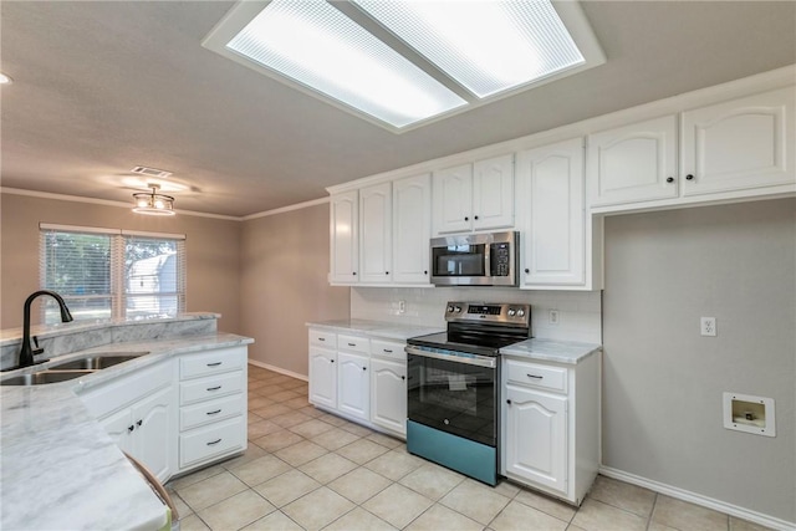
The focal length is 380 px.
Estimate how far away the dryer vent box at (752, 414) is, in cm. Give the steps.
Edges: (722, 414), (775, 414)
Physical span ≈ 30.0 cm
Span in the image = 775 − 722 = 53 px
Depth = focal length × physical span ÷ span in the image = 380 × 30.0 ÷ 53 = 215.1 cm
